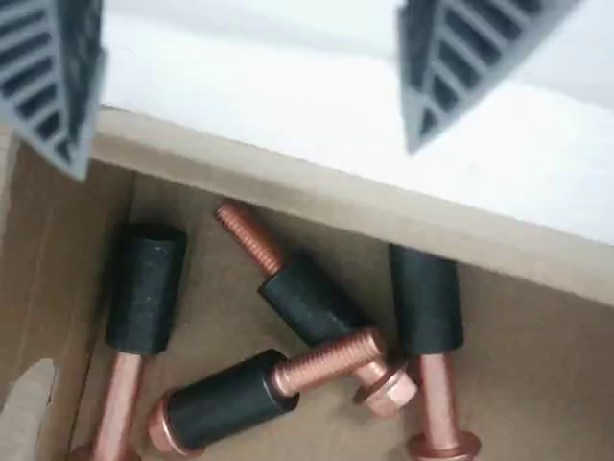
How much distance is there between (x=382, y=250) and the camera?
0.23 meters

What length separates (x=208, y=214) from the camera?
24.8 cm

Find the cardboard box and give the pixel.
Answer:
(336, 206)
